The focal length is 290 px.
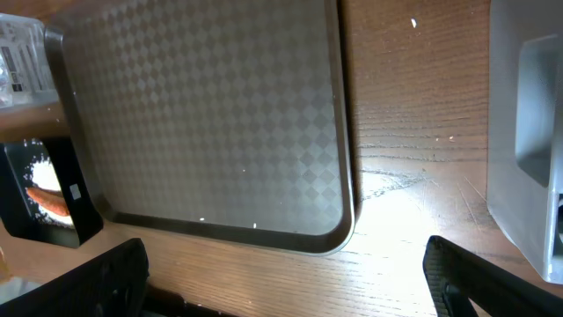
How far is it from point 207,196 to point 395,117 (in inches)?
9.13

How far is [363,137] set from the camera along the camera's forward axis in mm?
249

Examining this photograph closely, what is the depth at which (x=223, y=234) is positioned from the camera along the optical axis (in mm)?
349

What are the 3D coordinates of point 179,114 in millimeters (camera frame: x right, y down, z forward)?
(-117, -50, 333)

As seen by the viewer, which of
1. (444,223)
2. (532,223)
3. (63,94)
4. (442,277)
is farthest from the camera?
(63,94)

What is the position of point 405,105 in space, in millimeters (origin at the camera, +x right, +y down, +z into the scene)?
(101, -42, 227)

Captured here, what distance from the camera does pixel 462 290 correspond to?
77mm

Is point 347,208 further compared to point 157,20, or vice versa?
point 157,20

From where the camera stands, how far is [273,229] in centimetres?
31.9

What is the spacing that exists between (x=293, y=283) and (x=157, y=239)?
22.0cm

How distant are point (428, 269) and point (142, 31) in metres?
0.357

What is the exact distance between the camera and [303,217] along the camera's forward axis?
297 millimetres

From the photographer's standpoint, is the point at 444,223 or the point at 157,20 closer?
the point at 444,223

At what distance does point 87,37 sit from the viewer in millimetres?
364

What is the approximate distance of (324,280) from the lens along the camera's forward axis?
30.9cm

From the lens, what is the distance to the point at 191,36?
11.67 inches

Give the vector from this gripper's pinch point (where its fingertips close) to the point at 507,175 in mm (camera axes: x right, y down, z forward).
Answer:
(145, -23, 85)

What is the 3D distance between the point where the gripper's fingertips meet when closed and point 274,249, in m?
0.228

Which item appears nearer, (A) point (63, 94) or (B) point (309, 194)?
(B) point (309, 194)

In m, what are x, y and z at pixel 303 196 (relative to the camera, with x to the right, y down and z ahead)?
(0.025, 0.040, 0.290)

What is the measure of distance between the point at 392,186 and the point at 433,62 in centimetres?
10.5

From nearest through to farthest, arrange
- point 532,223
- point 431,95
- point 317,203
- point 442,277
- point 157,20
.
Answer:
point 442,277 < point 532,223 < point 431,95 < point 317,203 < point 157,20

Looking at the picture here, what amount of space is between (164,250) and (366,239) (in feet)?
0.988

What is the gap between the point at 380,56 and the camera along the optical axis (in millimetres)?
226

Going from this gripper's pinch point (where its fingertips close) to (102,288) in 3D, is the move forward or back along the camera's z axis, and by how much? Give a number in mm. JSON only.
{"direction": "back", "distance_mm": 22}

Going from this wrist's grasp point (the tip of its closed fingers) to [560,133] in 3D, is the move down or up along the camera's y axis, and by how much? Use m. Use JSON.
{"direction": "up", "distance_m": 0.044}

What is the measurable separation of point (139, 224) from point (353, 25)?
1.269 feet
